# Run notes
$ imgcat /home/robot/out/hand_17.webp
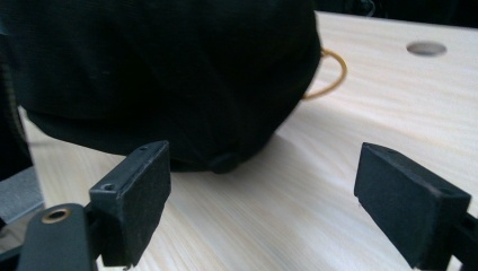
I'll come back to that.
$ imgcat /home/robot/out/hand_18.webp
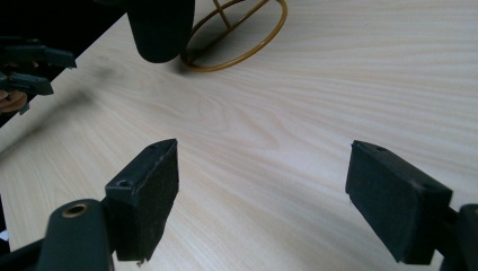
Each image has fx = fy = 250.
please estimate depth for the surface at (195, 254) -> 18.0 cm
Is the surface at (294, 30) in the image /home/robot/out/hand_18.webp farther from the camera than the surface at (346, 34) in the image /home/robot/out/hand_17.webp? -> no
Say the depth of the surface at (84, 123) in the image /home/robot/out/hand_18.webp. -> 37.1 cm
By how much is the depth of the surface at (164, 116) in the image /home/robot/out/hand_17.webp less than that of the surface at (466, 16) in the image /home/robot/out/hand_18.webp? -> 3.2 cm
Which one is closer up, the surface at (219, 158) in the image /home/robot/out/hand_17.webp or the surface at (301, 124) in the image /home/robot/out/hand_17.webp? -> the surface at (219, 158) in the image /home/robot/out/hand_17.webp
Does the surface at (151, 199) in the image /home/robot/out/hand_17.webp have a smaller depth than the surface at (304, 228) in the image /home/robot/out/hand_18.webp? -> yes
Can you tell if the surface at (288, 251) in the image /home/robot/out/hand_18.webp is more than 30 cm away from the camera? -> no
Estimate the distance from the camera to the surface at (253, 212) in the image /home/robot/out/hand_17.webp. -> 22.0 cm
